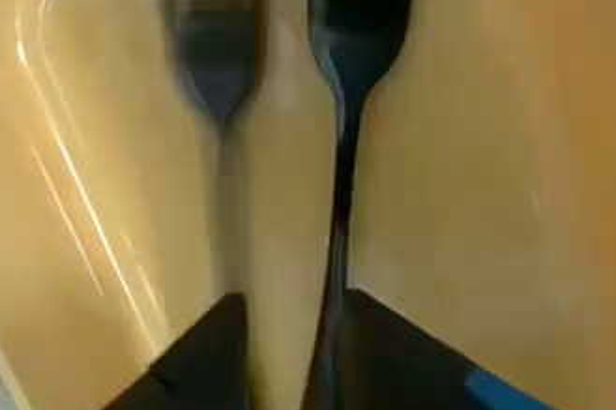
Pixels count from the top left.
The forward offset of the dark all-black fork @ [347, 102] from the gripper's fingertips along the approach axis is 51 millimeters.
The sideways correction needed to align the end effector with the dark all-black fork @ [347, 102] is 16 millimeters to the right.
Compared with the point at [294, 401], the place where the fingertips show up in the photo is higher.
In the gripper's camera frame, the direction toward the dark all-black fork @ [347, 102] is up.
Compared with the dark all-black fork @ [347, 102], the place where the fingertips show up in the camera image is lower.
